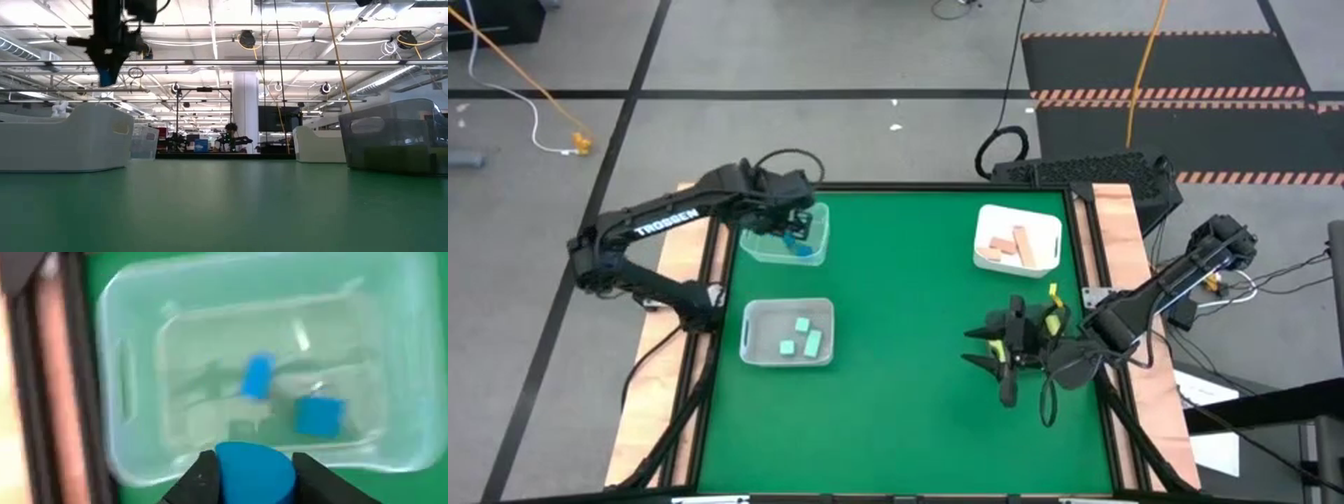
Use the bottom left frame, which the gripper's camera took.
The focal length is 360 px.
Roughly how far is the blue block at x=255, y=502 from the spot at x=148, y=314 in the actual scene? -> It's about 240 mm.
The spot at x=287, y=360 — depth? -> It's about 303 mm away.
What margin of depth does the spot at x=198, y=287 have over the blue block at x=255, y=502? -> Estimated 187 mm.
How far is the spot at x=302, y=420 located from the spot at x=198, y=287? -> ~130 mm
